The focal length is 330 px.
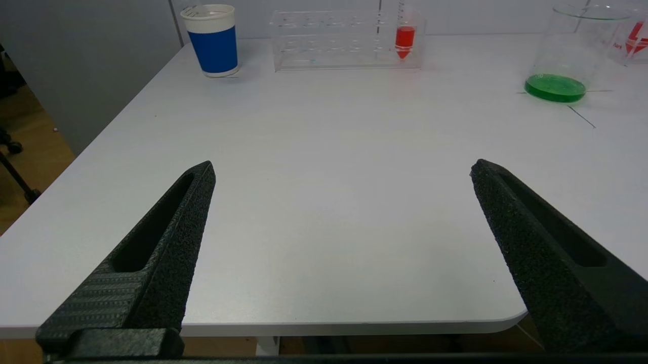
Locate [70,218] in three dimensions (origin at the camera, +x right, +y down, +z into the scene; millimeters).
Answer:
(-229, 35, 297)

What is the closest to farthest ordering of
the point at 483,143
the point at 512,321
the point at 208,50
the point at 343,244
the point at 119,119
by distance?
the point at 512,321 < the point at 343,244 < the point at 483,143 < the point at 119,119 < the point at 208,50

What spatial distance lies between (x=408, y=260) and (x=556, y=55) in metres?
0.353

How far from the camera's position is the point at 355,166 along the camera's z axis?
33.9 cm

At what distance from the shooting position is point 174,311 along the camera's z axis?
84 millimetres

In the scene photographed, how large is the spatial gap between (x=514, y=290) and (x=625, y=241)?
115 millimetres

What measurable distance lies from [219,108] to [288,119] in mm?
103

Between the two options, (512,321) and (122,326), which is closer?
(122,326)

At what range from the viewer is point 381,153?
0.357 meters

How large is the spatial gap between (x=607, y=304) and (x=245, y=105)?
434 millimetres

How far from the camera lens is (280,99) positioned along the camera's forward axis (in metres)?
0.460

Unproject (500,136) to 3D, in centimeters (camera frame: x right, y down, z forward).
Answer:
(20.7, -4.9, 37.4)

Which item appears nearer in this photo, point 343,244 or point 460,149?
point 343,244

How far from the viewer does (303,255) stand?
10.16 inches

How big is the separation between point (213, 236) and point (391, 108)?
0.279 m

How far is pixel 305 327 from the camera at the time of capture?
0.714 ft

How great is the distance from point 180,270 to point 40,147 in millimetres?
2297

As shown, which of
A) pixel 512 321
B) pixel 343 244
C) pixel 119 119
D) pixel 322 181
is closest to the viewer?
pixel 512 321

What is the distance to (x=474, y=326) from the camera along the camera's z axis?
215 millimetres

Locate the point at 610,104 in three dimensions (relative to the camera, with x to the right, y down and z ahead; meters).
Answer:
(0.380, -0.098, 0.424)

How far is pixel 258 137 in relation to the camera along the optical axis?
0.387 m

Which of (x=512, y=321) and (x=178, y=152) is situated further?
(x=178, y=152)

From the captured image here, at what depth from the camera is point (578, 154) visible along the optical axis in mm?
345
